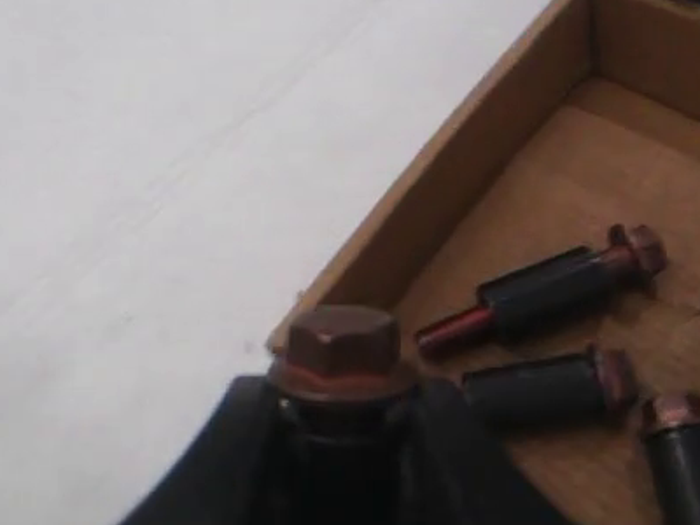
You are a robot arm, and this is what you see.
### Looking at this photo, what's the depth of the sleeved bolt at pixel (335, 347)? Round it.
11 cm

### Work out how far the spot at pixel (639, 7) is from the camera's viewpoint. Round it.
26 cm

### Checking: how far is the cardboard box at pixel (487, 181) from my camera right now? Round it.
28 cm

